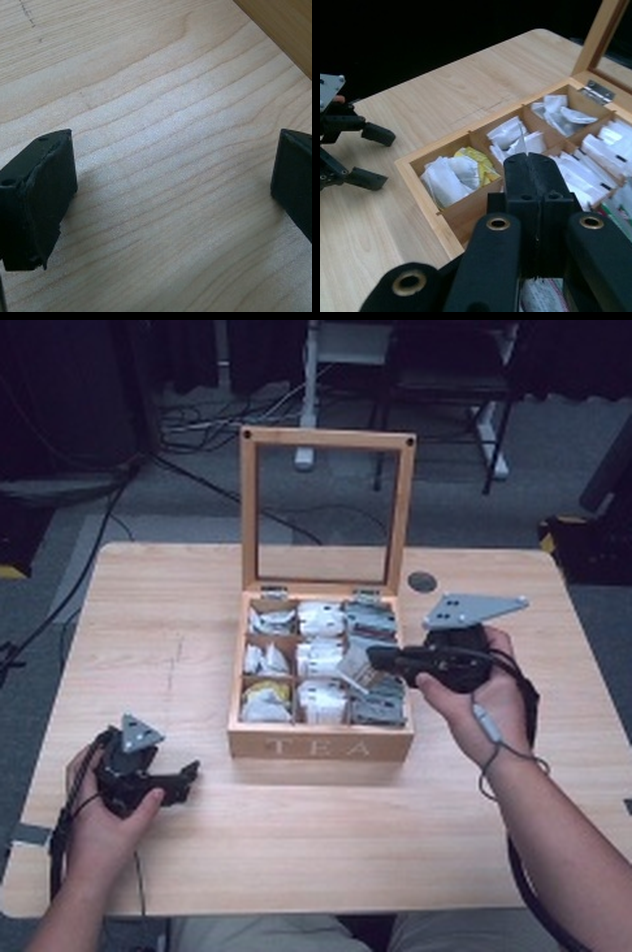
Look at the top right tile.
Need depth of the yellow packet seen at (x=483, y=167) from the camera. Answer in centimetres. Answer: 27.0 centimetres from the camera.
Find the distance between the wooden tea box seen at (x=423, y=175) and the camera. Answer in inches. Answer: About 10.9 inches.
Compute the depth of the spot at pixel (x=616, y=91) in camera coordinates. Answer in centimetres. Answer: The spot at pixel (x=616, y=91) sits about 29.5 centimetres away.
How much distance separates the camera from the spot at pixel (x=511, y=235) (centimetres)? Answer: The depth is 6.4 centimetres.
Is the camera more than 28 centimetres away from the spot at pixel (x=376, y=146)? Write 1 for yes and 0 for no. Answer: 1
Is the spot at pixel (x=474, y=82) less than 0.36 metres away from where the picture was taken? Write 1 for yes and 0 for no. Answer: 0
